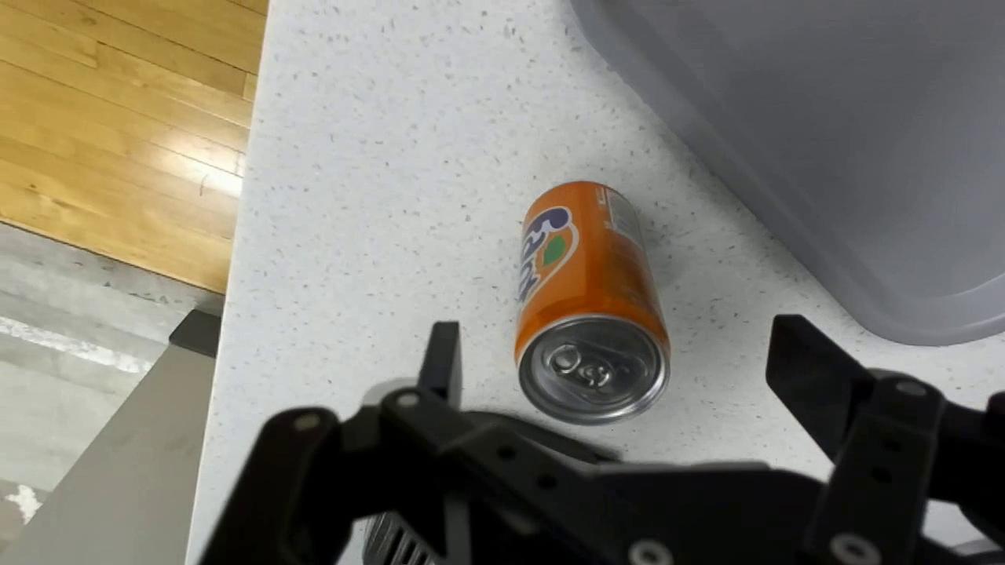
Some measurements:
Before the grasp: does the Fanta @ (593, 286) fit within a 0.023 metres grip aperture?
No
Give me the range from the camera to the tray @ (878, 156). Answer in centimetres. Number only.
25.7
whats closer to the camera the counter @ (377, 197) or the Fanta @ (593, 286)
Fanta
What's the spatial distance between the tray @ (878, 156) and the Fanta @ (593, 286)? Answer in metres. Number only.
0.159
